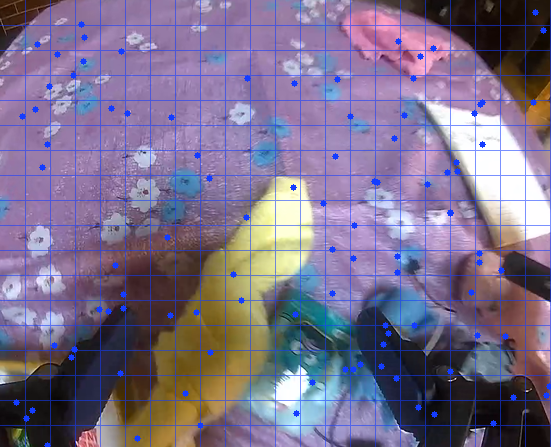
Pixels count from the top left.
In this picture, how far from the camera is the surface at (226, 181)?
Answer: about 222 mm
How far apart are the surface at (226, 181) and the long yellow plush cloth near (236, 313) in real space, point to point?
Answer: about 114 mm
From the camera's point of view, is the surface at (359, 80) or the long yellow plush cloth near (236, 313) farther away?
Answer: the surface at (359, 80)
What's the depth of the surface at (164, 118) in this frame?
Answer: about 240 mm
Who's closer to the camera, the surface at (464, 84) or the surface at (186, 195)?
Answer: the surface at (186, 195)
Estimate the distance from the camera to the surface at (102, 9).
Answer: about 321 mm
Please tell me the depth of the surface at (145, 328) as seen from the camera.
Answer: about 163 mm
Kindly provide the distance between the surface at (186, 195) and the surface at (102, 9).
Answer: about 380 mm
